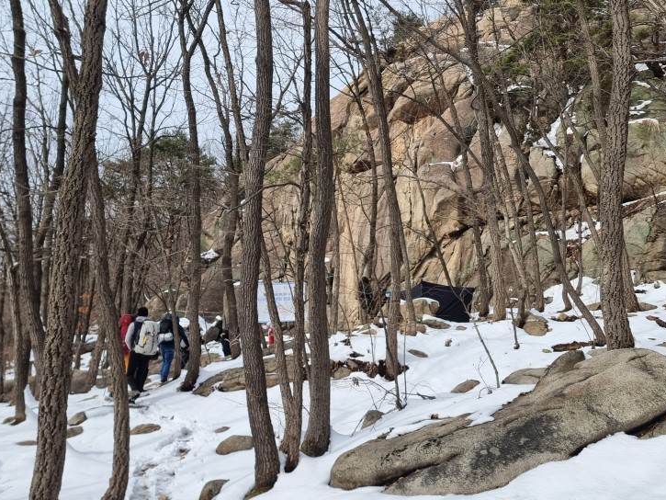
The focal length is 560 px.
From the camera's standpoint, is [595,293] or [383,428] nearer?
[383,428]

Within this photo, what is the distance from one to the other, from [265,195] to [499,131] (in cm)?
892

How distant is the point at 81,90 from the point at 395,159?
17464mm

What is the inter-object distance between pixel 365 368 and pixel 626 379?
5.07 m

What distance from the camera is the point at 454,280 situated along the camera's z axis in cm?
1946

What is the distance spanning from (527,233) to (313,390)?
47.1ft

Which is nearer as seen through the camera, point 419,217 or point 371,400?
point 371,400

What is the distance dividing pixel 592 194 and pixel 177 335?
1340cm

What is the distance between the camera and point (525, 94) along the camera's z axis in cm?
1750

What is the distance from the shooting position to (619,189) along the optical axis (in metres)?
6.30

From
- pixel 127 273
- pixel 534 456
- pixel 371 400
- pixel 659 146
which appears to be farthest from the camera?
pixel 659 146

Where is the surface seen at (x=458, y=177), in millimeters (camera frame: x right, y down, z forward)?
(4514, -2588, 20022)

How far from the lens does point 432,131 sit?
21151 mm

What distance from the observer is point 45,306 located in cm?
1721

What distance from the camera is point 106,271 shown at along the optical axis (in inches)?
282

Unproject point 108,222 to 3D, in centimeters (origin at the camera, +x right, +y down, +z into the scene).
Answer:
(-585, -71, 1460)

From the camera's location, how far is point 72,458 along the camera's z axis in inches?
309

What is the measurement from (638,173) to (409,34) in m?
10.3

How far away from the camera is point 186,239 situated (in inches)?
710

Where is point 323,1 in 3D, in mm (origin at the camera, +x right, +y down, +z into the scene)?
(-105, -2808, 6313)

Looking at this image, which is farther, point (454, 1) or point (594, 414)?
point (454, 1)

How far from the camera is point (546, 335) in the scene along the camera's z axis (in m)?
10.1

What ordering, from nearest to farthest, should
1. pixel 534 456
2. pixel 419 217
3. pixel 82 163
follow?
1. pixel 534 456
2. pixel 82 163
3. pixel 419 217
